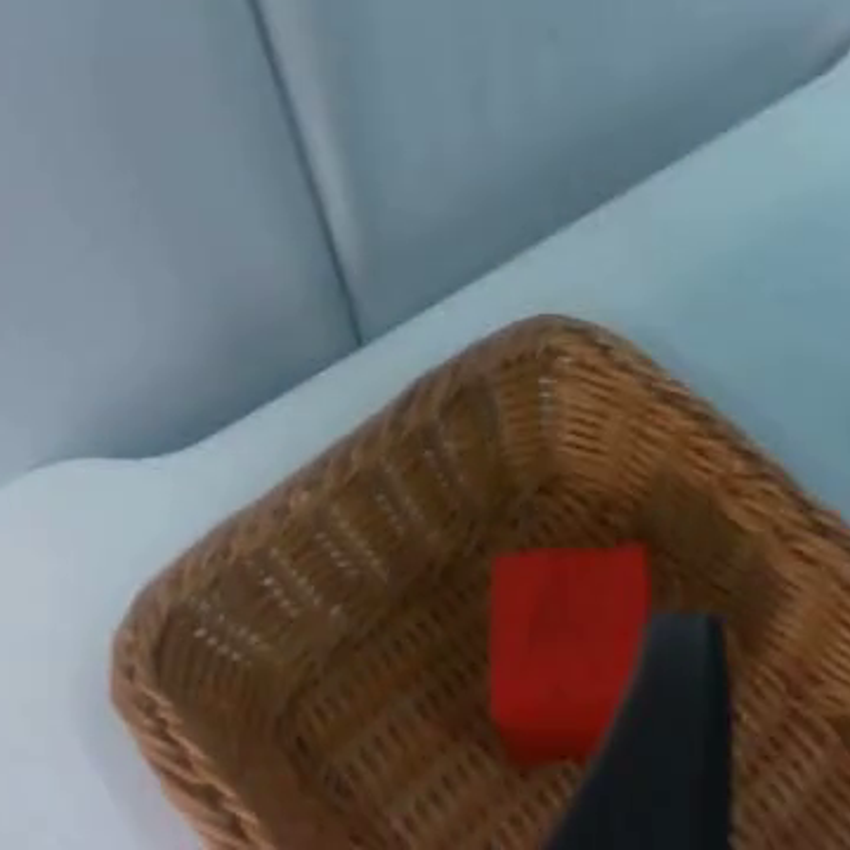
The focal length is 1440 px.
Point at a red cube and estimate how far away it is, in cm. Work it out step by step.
Pixel: (560, 624)
Edges: (570, 548), (570, 759)
Apparent span = 759 - 548 = 211 px
True span: about 6.5 cm
Depth = focal length * true span / apparent span = 1440 * 6.5 / 211 = 44.4 cm
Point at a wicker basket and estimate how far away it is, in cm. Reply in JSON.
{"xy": [334, 570], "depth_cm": 47.9}
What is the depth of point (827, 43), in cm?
69.9
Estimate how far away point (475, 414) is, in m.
0.493
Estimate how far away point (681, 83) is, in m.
0.645
